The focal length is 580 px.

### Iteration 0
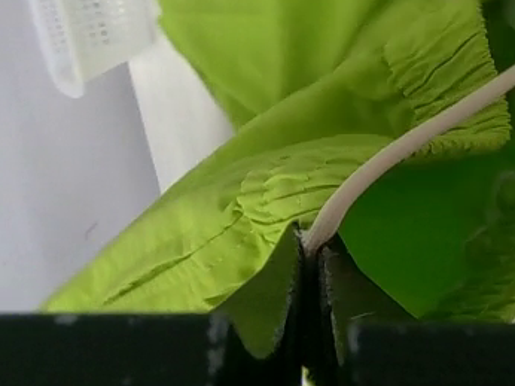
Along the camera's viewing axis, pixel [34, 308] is 98 cm out.
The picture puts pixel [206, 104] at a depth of 64 cm.
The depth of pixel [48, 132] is 92 cm.

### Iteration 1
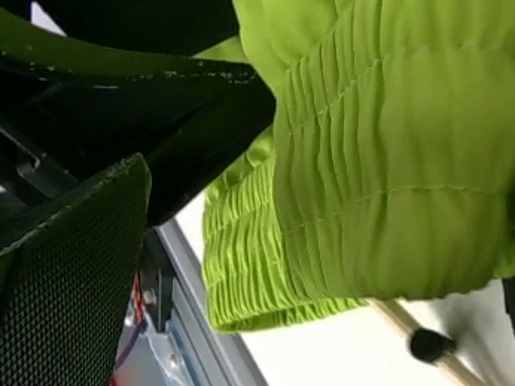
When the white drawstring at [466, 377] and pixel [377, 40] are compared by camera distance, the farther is the white drawstring at [466, 377].
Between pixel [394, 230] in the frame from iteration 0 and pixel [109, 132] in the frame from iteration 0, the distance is 84 cm.
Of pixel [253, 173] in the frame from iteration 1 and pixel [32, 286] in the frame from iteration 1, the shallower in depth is pixel [32, 286] in the frame from iteration 1.
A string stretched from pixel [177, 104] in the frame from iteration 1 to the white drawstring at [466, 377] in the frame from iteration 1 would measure 11 cm.
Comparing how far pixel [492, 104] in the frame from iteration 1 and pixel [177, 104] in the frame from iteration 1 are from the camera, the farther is pixel [177, 104] in the frame from iteration 1.
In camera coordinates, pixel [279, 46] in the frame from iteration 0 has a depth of 36 cm.
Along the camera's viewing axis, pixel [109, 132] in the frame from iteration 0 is 96 cm out.
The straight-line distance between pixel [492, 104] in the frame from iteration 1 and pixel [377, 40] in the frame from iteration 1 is 2 cm.
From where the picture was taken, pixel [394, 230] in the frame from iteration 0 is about 18 cm away.
